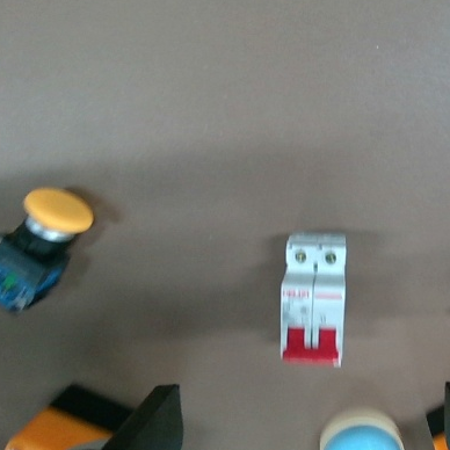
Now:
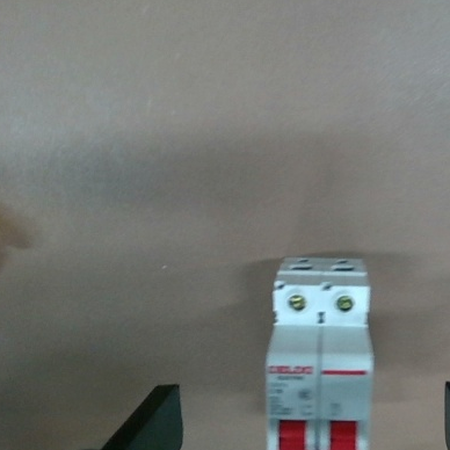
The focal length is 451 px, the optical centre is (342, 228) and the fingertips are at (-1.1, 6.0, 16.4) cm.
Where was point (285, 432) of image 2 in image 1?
[292, 335]
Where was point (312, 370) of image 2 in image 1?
[309, 294]
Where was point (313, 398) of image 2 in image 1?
[309, 313]
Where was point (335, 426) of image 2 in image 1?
[322, 332]
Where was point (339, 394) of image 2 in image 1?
[325, 309]
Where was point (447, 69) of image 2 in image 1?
[403, 107]
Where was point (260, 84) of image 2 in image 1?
[279, 115]
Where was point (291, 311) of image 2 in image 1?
[297, 262]
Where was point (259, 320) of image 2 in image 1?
[275, 276]
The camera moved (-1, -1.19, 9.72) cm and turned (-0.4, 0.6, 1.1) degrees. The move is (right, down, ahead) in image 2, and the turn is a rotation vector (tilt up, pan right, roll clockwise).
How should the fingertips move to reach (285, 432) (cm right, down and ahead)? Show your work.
In image 1: (292, 335)
Lens distortion: small
Without the rotation = (292, 335) rotated by (0.4, -0.6, -1.1) degrees = (289, 333)
Disparity in y = 333 - 432 = -99 px
Pixels from centre = 333 - 228 = 105 px
Depth = (focal length * move down - pixels from centre * move ahead) / disparity = (451 * (-1.19) - 105 * 9.72) / (-99) = (-536.69 - 1020.6) / (-99) = -1557.29 / (-99) = 15.7 cm
Right of the camera = (x - centre x) * depth / focal length = (285 - 342) * 15.7 / 451 = -2.0 cm
Down from the camera = (y - centre y) * depth / focal length = (432 - 228) * 15.7 / 451 = 7.1 cm
From the fingertips = (right, down, depth) - fingertips = (-2.0, 7.1, 15.7) - (-1.1, 6.0, 16.4) = (-0.9, 1.1, -0.7) cm
If I closed now, would that point be between the fingertips? maybe
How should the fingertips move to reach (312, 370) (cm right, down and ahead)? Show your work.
In image 1: (309, 294)
Lens distortion: small
Without the rotation = (309, 294) rotated by (0.4, -0.6, -1.1) degrees = (306, 292)
Disparity in y = 292 - 370 = -78 px
Pixels from centre = 292 - 228 = 64 px
Depth = (focal length * move down - pixels from centre * move ahead) / disparity = (451 * (-1.19) - 64 * 9.72) / (-78) = (-536.69 - 622.08) / (-78) = -1158.77 / (-78) = 14.9 cm
Right of the camera = (x - centre x) * depth / focal length = (312 - 342) * 14.9 / 451 = -1.0 cm
Down from the camera = (y - centre y) * depth / focal length = (370 - 228) * 14.9 / 451 = 4.7 cm
From the fingertips = (right, down, depth) - fingertips = (-1.0, 4.7, 14.9) - (-1.1, 6.0, 16.4) = (0.1, -1.3, -1.5) cm
If I closed now, would that point be between the fingertips? maybe
